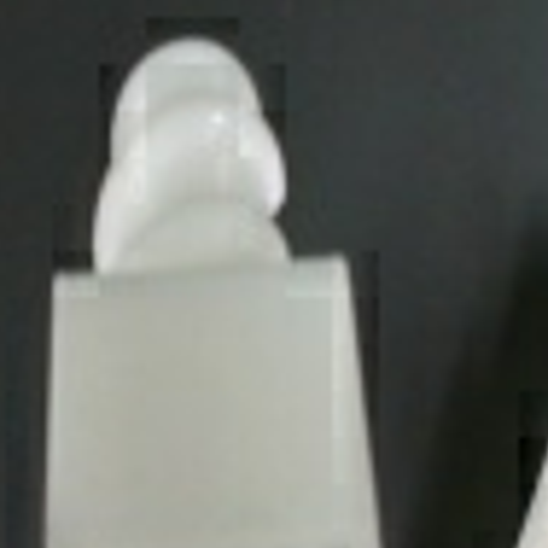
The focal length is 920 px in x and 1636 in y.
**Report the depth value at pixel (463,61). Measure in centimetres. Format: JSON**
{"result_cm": 23}

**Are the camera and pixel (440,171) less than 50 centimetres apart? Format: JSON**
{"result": true}

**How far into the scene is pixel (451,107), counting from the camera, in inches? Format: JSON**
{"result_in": 9}

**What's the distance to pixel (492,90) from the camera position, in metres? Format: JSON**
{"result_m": 0.23}

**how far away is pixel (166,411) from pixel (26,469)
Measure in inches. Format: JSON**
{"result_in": 6}

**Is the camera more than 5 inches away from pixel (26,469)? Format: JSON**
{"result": true}

